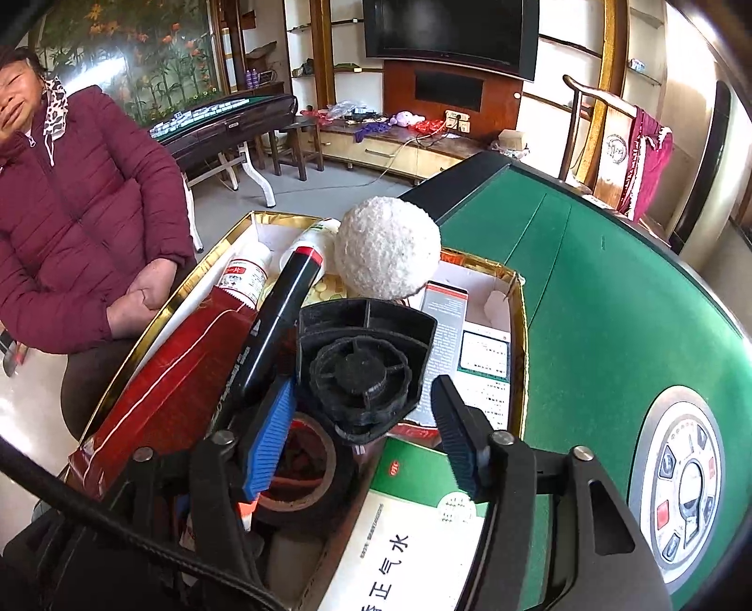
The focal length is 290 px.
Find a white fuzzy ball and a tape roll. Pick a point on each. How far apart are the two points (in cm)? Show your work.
White fuzzy ball: at (388, 254), depth ≈ 15.5 cm
Tape roll: at (301, 475), depth ≈ 10.7 cm
Difference in the image plane ≈ 10.8 cm
Depth difference = 15.5 − 10.7 = 4.8 cm
Distance = √(difference in the image plane² + depth difference²) = √(10.8² + 4.8²) = 11.8 cm
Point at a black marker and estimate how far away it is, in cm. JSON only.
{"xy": [278, 329], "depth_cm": 11.8}
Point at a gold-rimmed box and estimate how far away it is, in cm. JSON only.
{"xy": [518, 301], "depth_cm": 16.7}
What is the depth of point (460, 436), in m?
0.079
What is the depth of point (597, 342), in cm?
18.8
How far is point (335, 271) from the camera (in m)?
0.181
